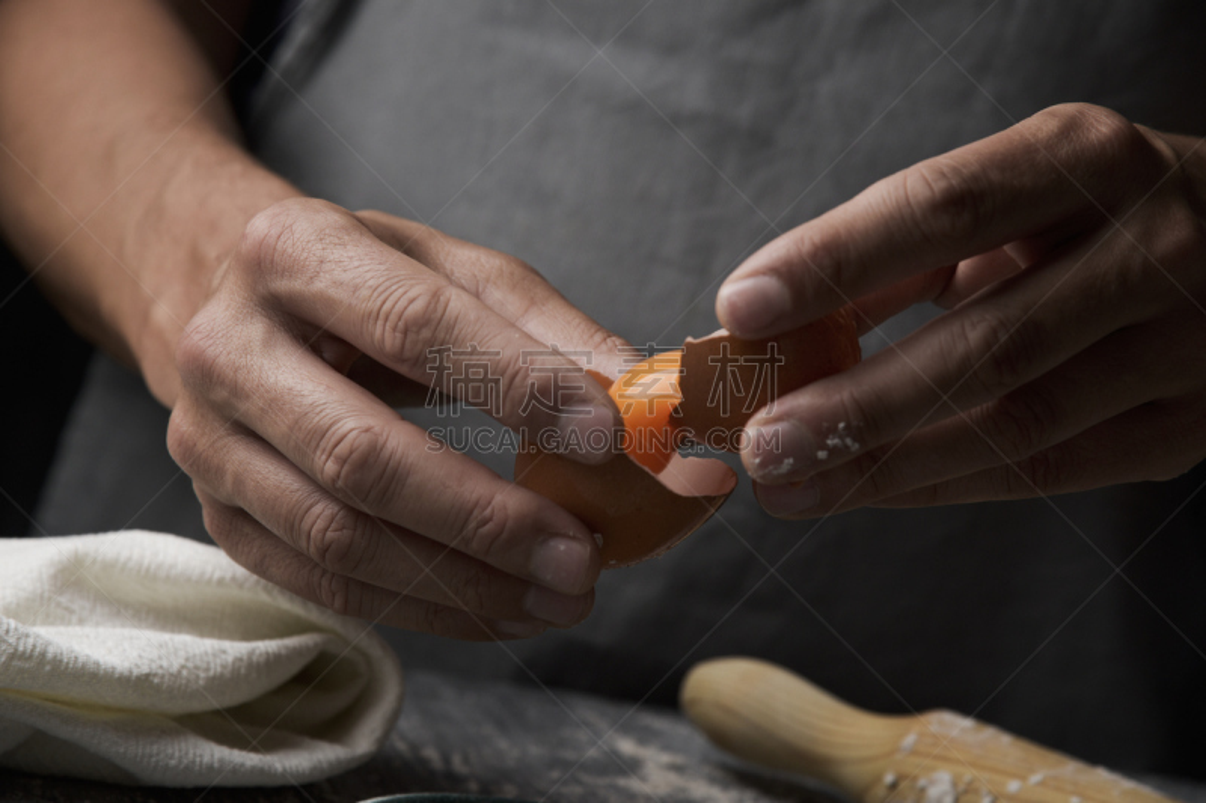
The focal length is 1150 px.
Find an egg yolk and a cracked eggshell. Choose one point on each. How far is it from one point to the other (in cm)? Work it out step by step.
Egg yolk: at (650, 409), depth ≈ 25.2 cm
Cracked eggshell: at (757, 374), depth ≈ 24.0 cm
Gap in the image plane ≈ 2.3 cm
Depth gap = 25.2 − 24.0 = 1.2 cm
Total distance = √(gap in the image plane² + depth gap²) = √(2.3² + 1.2²) = 2.6 cm
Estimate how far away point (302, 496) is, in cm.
25.5
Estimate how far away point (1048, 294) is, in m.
0.231
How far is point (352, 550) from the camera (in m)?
0.253
